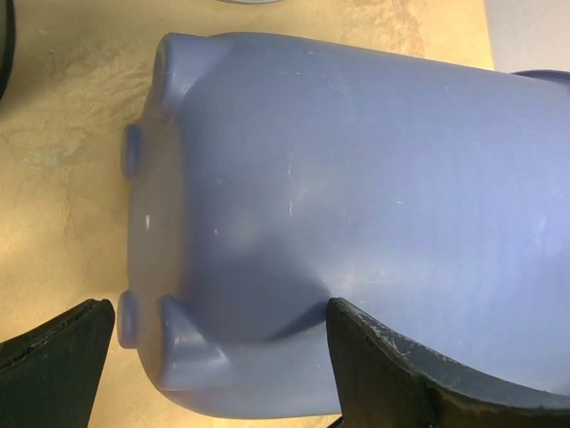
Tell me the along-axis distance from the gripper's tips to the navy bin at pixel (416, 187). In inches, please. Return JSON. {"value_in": 1.5}
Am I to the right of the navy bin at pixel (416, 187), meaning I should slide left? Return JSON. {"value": false}
